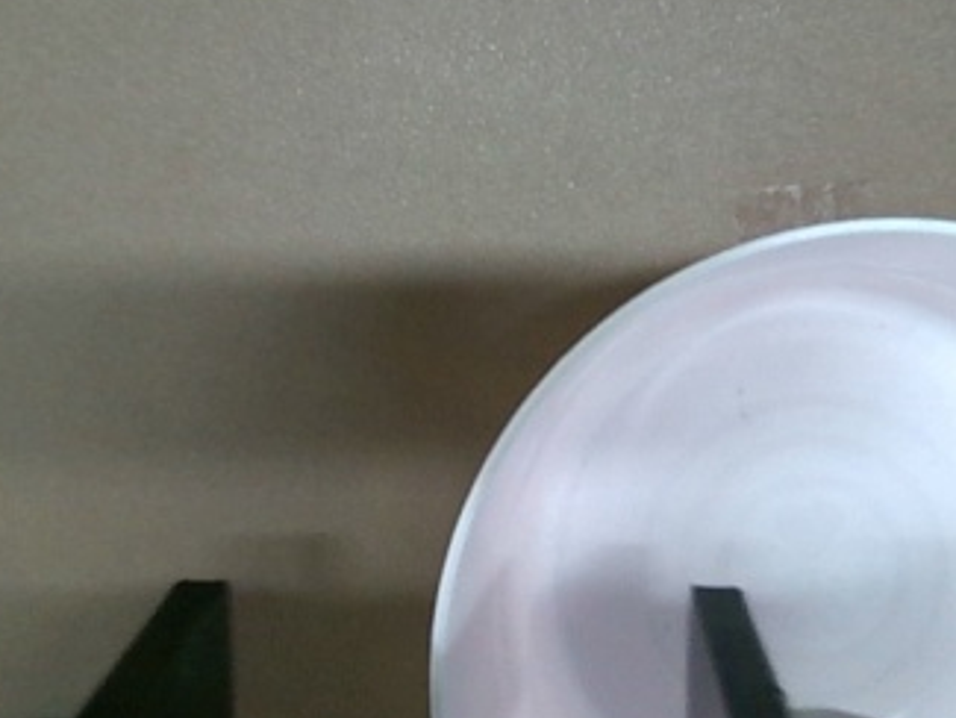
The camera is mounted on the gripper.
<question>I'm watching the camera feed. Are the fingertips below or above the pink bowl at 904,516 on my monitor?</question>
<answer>In the image, the fingertips are below the pink bowl at 904,516.</answer>
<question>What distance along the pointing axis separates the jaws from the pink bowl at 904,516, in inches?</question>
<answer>Looks like 1.0 in.</answer>
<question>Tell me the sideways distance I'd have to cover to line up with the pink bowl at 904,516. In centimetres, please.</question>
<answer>7.2 cm to the right.</answer>
